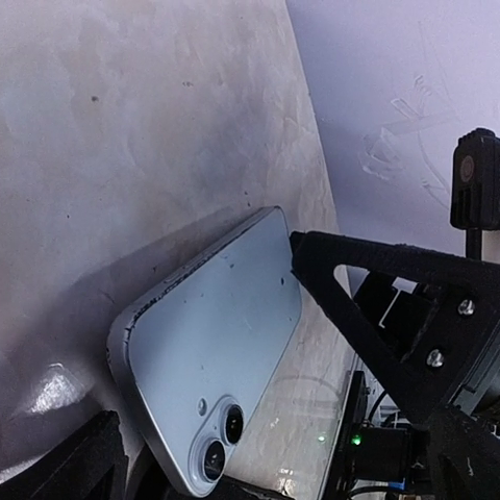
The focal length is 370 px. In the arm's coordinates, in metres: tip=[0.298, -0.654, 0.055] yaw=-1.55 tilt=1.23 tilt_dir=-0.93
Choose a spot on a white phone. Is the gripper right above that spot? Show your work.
White phone: pixel (197, 348)
Where the gripper would land: (193, 419)
Error right in the image: about 0.006 m
Error up in the image: about 0.023 m
Image right, in the arm's axes = (cos(yaw), sin(yaw)) = (cos(-1.55), sin(-1.55)) = (0.021, -1.000)
Image up, in the arm's axes = (-sin(yaw), cos(yaw)) = (1.000, 0.021)
Move = error right * image right + error up * image up = 0.006 * (0.021, -1.000) + 0.023 * (1.000, 0.021) = (0.023, -0.006) m
Goal = tip + move = (0.298, -0.654) + (0.023, -0.006) = (0.321, -0.660) m
Distance to move = sqrt(0.023^2 + (-0.006)^2) = 0.024 m
Lined up (within 0.02 m)? 0.024 >= 0.02, so no
